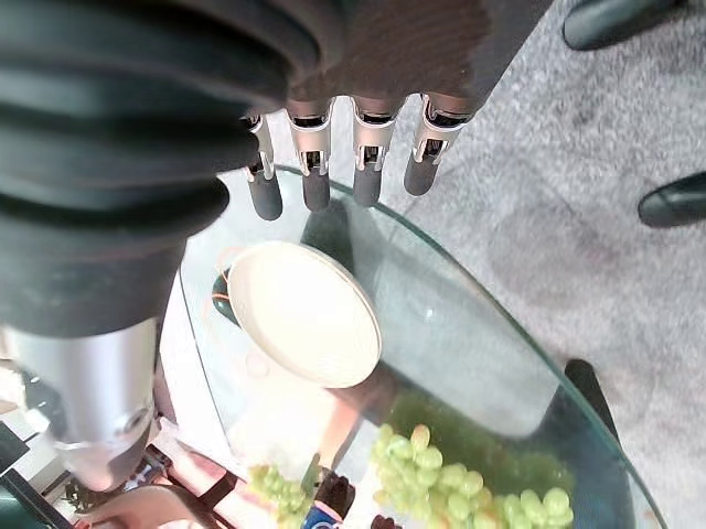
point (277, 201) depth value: 5.9 in.
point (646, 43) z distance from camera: 17.4 in.
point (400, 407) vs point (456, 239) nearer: Point (400, 407).
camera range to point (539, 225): 24.4 in.
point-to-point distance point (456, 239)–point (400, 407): 15.9 in.
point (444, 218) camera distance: 27.6 in.
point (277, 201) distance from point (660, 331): 30.3 in.
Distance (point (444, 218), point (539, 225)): 6.6 in.
